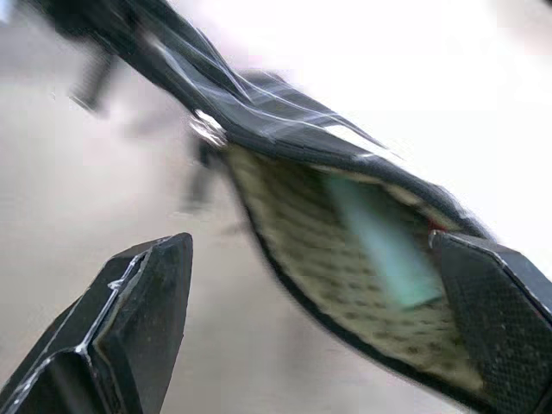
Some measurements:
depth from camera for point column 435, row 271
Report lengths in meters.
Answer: 0.106
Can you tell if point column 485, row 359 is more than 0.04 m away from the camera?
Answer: yes
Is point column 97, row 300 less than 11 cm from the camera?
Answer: yes
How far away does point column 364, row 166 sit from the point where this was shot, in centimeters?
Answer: 9.8
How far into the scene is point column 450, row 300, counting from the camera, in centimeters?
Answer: 8.8
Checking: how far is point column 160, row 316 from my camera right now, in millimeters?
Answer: 74
